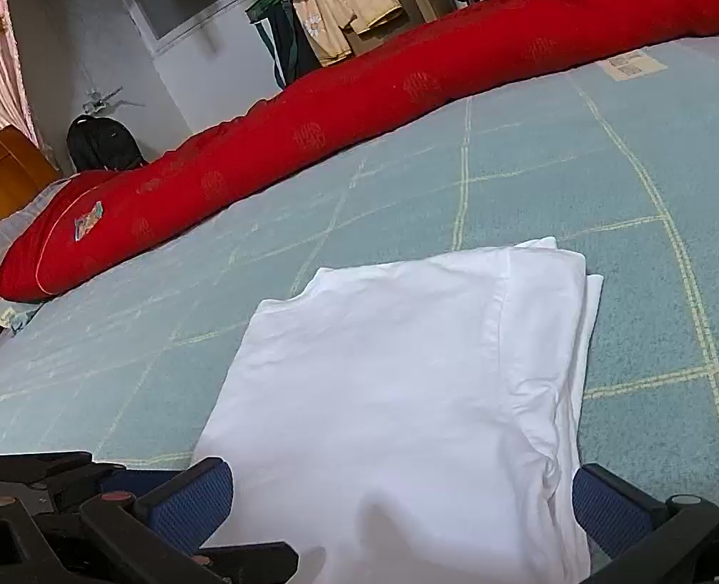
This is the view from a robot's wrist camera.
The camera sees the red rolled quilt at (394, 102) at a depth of 0.83 m.
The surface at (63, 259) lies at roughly 1.13 m from the camera.
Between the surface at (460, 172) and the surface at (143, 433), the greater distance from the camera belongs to the surface at (460, 172).
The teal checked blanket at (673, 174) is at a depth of 0.38 m.
